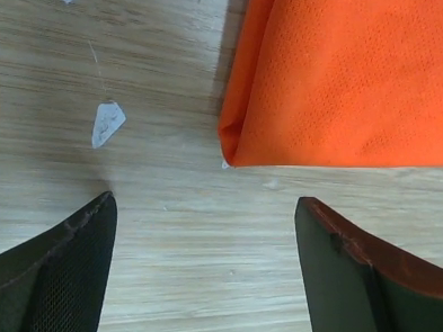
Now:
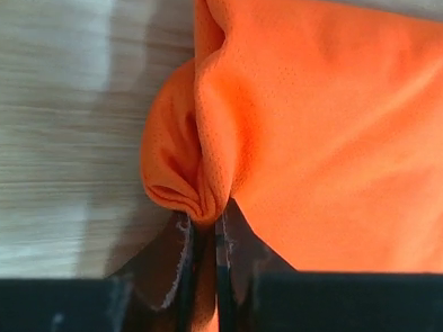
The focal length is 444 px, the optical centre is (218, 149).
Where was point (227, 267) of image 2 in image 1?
on the gripper
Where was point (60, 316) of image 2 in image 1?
on the gripper
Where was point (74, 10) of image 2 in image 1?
out of view
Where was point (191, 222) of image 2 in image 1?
on the gripper
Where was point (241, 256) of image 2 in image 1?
on the gripper
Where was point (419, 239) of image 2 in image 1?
out of view
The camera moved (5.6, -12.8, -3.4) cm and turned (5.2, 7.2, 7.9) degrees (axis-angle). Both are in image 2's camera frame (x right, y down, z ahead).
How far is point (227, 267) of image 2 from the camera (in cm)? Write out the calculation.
Same point in image 1: it moves with the camera, so can't triangulate
Estimated depth ≈ 8.7 cm
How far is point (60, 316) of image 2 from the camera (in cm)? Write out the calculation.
Same point in image 1: it moves with the camera, so can't triangulate
Estimated depth ≈ 3.2 cm
